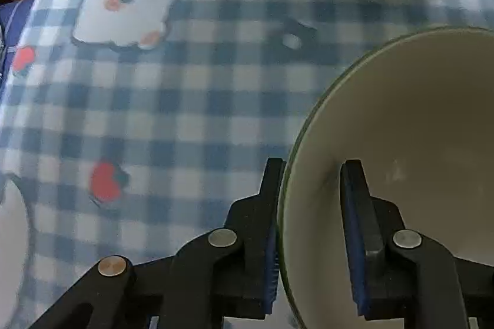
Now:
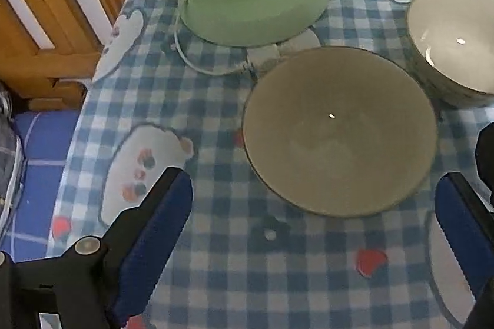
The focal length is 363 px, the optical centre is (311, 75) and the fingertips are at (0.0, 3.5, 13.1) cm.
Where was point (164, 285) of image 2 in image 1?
[146, 113]
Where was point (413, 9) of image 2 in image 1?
out of view
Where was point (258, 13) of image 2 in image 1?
out of view
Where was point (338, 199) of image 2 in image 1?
out of view
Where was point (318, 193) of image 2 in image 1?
out of view
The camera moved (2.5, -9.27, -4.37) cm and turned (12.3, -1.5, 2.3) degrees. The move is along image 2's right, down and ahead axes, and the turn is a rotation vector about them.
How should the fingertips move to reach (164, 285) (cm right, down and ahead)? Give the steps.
Match in image 1: (146, 113)
Lens distortion: too large to triangulate
Depth ~ 21.9 cm
Right of the camera ~ -10.8 cm
Down from the camera ~ 15.5 cm
From the fingertips = (right, down, depth) - fingertips = (-10.8, 15.5, 21.9) - (0.0, 3.5, 13.1) = (-10.8, 12.0, 8.8) cm
Would closing now pinch that exact spot? no
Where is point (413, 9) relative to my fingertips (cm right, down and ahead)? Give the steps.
Match in image 1: out of view, so can't triangulate
Depth ~ 29.7 cm
Right of the camera ~ 8.7 cm
Down from the camera ~ -5.6 cm
From the fingertips = (right, down, depth) - fingertips = (8.7, -5.6, 29.7) - (0.0, 3.5, 13.1) = (8.7, -9.1, 16.6) cm
Would closing now pinch that exact spot? no
